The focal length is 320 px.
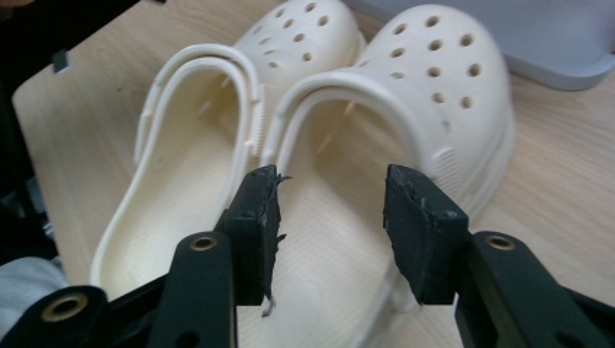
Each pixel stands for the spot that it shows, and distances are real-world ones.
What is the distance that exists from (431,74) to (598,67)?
124 mm

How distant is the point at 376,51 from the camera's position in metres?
0.19

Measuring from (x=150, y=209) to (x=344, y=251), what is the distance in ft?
0.47

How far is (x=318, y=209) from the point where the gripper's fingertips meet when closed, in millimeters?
107

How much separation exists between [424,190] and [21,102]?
0.51 metres

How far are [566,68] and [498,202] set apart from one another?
10.6 cm

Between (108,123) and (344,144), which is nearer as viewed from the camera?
(344,144)

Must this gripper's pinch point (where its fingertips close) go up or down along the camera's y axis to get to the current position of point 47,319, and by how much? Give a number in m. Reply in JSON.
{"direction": "down", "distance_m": 0.017}

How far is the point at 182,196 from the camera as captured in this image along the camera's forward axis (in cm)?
23.4

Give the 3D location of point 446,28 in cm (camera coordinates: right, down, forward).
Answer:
(8.1, -8.5, 18.1)

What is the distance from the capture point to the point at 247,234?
0.07m

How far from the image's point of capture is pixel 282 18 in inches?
8.95

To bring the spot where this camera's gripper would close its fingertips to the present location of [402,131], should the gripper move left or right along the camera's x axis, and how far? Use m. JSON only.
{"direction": "right", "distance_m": 0.030}

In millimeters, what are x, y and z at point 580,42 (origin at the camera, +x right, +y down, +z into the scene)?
(190, -91, 216)

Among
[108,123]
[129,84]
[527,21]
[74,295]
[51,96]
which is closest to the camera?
[74,295]

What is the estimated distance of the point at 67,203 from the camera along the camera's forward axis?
286 millimetres

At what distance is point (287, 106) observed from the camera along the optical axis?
0.470 feet

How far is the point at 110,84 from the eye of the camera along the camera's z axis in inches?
14.21

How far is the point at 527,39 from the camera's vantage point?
227 mm

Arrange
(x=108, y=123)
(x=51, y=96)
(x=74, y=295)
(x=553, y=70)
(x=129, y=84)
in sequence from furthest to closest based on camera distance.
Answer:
(x=51, y=96) → (x=129, y=84) → (x=108, y=123) → (x=553, y=70) → (x=74, y=295)

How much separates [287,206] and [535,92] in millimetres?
193

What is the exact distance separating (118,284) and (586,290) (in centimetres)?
28.3

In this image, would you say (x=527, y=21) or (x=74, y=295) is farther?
(x=527, y=21)

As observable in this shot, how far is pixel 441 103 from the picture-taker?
16.2 centimetres

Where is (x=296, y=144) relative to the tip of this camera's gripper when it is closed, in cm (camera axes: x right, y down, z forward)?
(-1.4, -2.3, 4.4)

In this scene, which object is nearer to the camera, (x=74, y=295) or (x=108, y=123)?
(x=74, y=295)

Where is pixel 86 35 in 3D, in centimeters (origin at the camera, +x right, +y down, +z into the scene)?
(-31.4, -19.9, 44.6)
